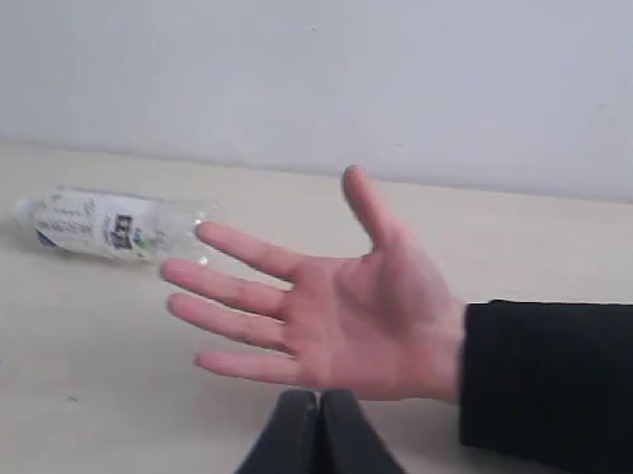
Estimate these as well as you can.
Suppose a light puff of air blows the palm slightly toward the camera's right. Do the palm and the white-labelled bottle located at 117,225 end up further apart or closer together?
further apart
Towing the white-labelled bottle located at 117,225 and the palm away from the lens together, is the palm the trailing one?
yes
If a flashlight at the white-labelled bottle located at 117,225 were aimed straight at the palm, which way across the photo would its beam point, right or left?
right
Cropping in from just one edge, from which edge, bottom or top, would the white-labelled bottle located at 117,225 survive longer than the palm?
bottom
